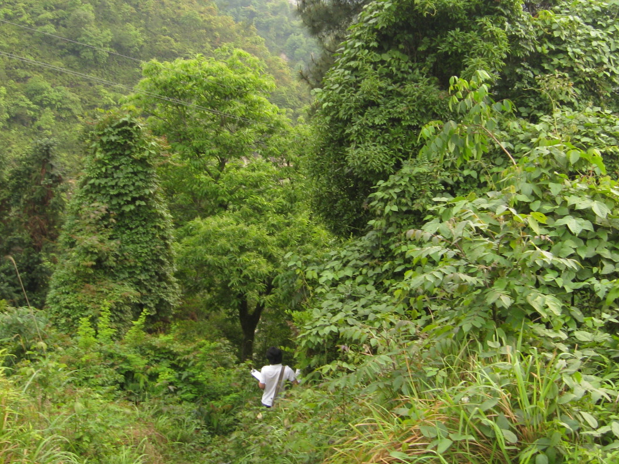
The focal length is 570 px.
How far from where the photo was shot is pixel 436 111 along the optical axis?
6.96 meters

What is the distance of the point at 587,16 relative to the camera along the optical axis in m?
8.22

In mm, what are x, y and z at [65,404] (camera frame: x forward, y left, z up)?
(5052, 2024, -1428)

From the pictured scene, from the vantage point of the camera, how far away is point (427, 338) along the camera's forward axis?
12.2ft

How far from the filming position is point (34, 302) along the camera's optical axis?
18414 mm

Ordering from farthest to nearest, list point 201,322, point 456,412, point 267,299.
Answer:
point 201,322
point 267,299
point 456,412

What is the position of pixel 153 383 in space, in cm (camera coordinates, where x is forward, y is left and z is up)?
(896, 232, -225)

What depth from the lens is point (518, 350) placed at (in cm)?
285

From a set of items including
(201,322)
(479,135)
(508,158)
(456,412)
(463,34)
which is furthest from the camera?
(201,322)

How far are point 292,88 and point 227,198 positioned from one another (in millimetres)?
20718

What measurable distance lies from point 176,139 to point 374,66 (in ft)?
50.6

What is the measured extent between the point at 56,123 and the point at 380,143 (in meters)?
34.7

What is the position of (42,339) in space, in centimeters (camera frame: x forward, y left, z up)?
(815, 360, -144)

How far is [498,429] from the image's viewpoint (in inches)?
100

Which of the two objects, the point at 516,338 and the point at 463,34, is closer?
the point at 516,338

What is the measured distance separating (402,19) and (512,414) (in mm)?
5658

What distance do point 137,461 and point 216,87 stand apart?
18849 millimetres

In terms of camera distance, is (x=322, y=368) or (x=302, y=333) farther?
(x=302, y=333)

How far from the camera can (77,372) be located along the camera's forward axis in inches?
286

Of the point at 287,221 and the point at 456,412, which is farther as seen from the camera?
the point at 287,221

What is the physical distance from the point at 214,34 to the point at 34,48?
12725mm

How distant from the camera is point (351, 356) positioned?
446cm

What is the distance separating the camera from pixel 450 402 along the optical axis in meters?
2.87
